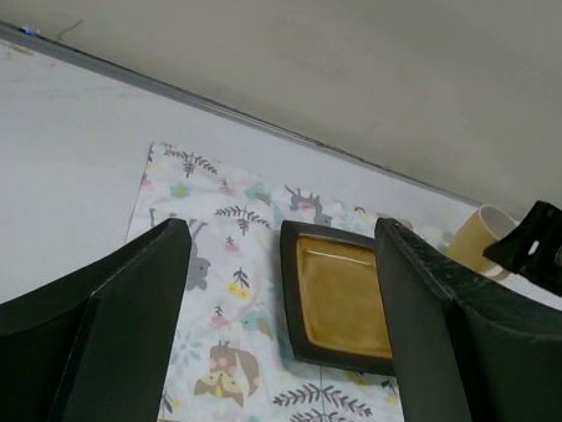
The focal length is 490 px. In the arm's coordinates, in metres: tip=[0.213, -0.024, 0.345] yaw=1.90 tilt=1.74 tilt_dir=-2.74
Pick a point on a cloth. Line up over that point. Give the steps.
Cloth: pixel (235, 375)
Where the gripper would land: below the image
Gap right in the image ≈ 0.100 m
Gap up in the image ≈ 0.131 m
Image right, in the arm's axes = (cos(yaw), sin(yaw)) = (cos(1.90), sin(1.90)) = (-0.323, 0.946)
Image up, in the arm's axes = (-sin(yaw), cos(yaw)) = (-0.946, -0.323)
Move = gap right * image right + gap up * image up = 0.100 * (-0.323, 0.946) + 0.131 * (-0.946, -0.323) = (-0.156, 0.052) m
New position = tip + move = (0.213, -0.024) + (-0.156, 0.052) = (0.057, 0.028) m
Length of the move = sqrt((-0.156)^2 + 0.052^2) = 0.164 m
Lined up before moving (within 0.02 m)? 0.164 >= 0.02, so no
